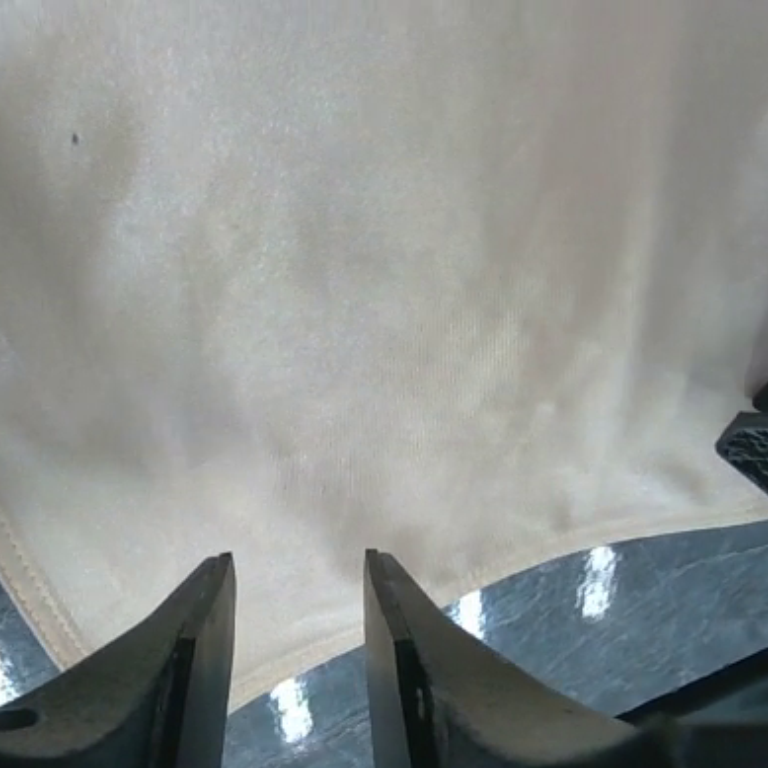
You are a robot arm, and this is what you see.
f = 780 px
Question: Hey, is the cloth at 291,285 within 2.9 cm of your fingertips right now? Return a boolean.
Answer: False

